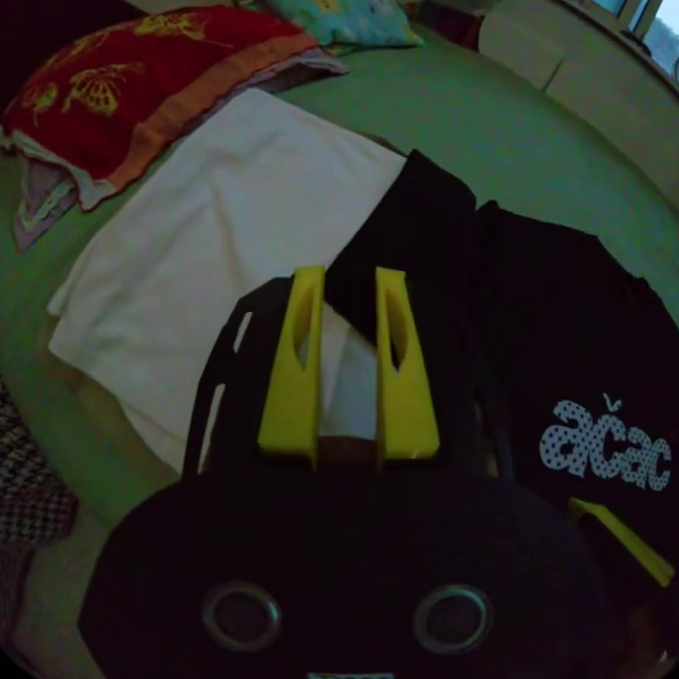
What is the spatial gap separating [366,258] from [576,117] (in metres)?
2.484

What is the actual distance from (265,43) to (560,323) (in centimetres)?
112.4

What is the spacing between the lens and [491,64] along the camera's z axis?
125.2 cm

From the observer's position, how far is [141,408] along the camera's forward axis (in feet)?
0.972

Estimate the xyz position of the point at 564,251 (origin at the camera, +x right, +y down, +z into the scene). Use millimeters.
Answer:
(529, -186, 521)

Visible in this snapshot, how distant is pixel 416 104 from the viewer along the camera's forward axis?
0.771 m

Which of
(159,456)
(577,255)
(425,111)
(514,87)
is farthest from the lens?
(514,87)

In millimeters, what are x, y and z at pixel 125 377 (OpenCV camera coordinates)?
(-260, 57, 297)

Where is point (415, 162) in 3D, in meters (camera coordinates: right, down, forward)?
(0.128, -0.295, 0.410)

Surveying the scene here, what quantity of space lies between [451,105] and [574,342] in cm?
98.7

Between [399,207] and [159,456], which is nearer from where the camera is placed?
[159,456]

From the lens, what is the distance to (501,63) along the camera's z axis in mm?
1333

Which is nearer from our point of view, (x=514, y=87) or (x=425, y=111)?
(x=425, y=111)

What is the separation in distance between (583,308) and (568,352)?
13.1cm

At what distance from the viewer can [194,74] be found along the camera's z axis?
0.486 m

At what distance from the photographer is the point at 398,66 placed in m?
0.888

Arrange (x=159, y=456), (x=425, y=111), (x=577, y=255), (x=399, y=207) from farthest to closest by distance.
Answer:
(x=425, y=111) → (x=577, y=255) → (x=399, y=207) → (x=159, y=456)

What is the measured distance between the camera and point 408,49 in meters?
1.021

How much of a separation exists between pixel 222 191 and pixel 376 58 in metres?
1.250

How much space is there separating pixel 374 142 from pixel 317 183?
15.8 centimetres

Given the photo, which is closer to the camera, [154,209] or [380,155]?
[154,209]

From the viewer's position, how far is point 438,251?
40.6 cm

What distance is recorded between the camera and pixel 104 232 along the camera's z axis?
11.34 inches
